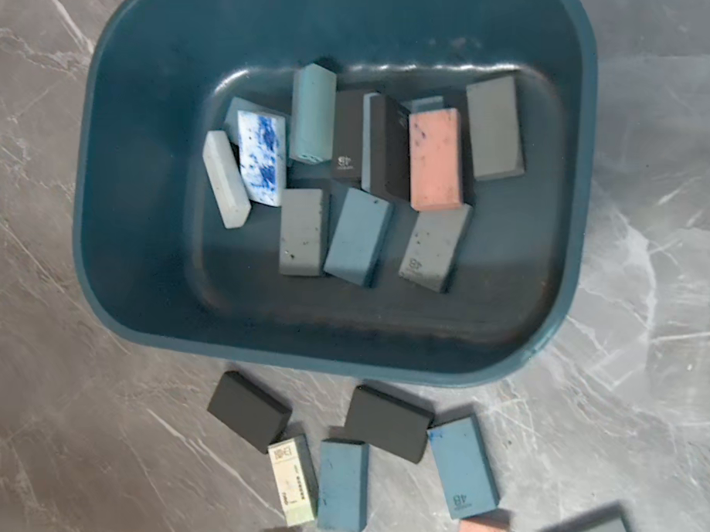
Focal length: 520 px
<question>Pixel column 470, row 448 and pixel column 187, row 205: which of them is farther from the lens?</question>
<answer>Pixel column 187, row 205.</answer>
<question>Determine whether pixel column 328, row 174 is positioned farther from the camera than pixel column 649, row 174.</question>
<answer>Yep.</answer>
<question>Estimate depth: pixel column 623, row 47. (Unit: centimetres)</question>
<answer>Around 24.3 cm.</answer>
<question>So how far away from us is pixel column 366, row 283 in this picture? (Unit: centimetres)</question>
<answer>Around 28.4 cm.</answer>
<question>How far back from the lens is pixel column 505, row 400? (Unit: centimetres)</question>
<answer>Around 25.2 cm.</answer>
